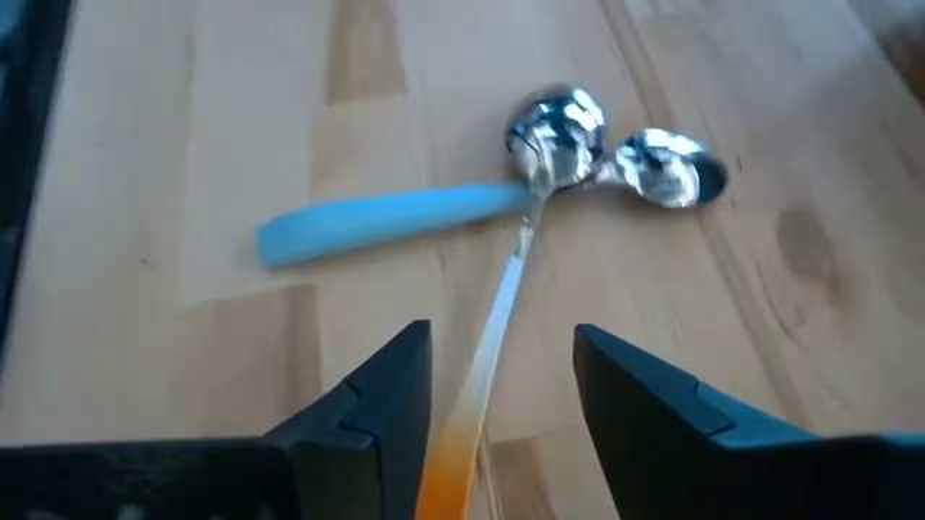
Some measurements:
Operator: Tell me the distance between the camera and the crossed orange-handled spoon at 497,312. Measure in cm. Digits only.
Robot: 14.1
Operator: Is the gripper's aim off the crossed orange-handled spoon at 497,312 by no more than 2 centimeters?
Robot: yes
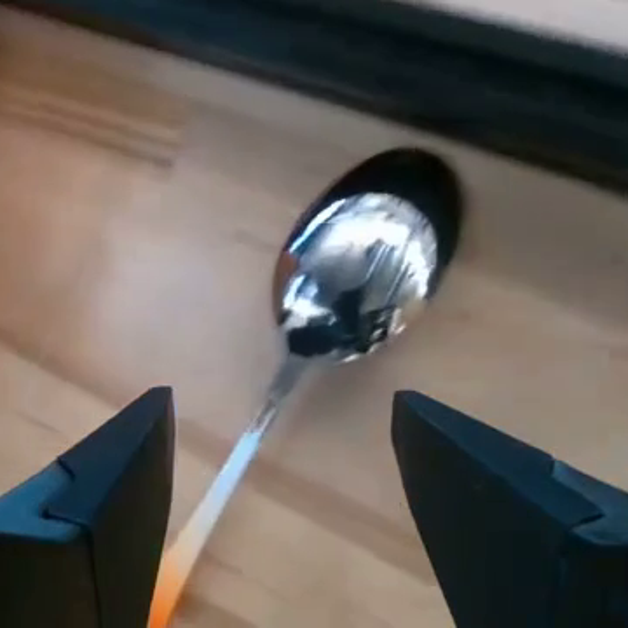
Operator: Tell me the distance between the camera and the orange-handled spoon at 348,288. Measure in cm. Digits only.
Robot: 12.0
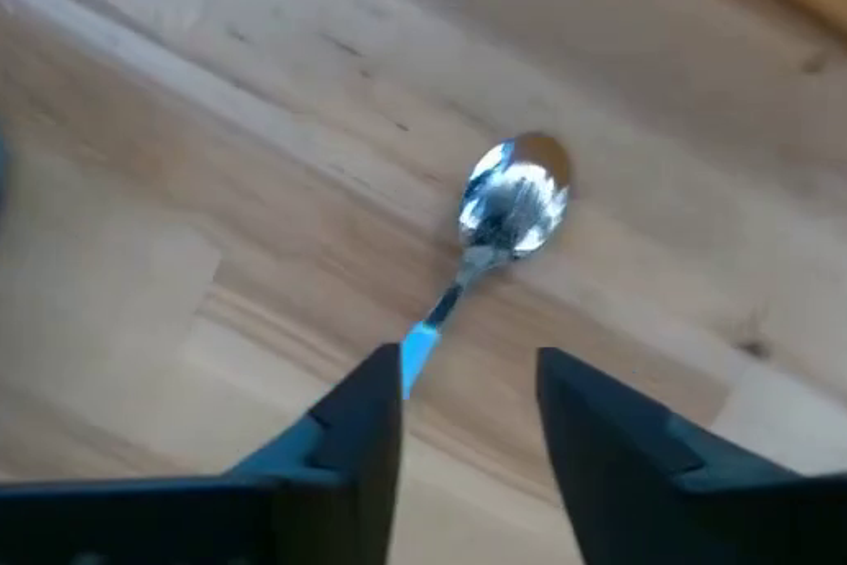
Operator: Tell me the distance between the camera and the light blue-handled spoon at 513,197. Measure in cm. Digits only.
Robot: 16.6
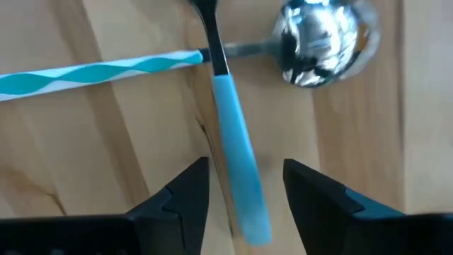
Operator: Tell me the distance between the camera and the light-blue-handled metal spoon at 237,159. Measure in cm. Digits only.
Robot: 10.1
